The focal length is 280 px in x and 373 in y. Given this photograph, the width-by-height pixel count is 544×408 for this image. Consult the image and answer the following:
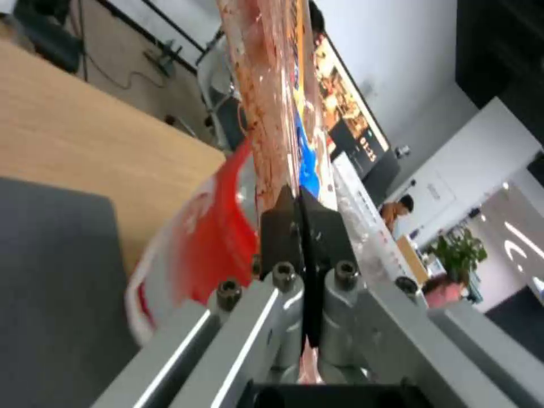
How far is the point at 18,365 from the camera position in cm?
28.7

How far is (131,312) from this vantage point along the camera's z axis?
0.39 m

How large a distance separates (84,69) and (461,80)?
6.00 meters

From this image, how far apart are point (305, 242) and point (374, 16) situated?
4.18m

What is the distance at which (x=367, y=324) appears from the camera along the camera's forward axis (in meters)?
0.09

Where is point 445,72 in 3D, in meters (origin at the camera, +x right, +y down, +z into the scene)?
(3.258, -1.857, 5.085)

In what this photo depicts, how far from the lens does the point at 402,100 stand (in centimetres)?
499.3

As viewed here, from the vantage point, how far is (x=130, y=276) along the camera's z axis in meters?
0.44

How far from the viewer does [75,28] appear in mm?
1908

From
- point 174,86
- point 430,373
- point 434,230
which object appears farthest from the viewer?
point 434,230

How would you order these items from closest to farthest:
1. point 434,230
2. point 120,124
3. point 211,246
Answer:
point 211,246
point 120,124
point 434,230

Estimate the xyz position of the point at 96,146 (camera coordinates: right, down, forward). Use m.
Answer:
(-0.323, -0.082, 0.508)

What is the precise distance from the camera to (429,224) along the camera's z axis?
4808 millimetres

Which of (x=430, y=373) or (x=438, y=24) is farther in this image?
(x=438, y=24)

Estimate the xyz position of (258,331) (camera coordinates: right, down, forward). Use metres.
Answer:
(-0.003, 0.026, 0.075)

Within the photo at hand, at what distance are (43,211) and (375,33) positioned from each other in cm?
423.6

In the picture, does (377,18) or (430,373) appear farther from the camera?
(377,18)

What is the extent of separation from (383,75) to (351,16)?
1240mm

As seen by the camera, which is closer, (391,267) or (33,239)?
(33,239)

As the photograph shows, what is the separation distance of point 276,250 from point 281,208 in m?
0.03

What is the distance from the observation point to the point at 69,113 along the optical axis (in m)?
0.50

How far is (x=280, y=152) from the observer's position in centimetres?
13.5

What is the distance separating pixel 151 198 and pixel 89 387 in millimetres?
291
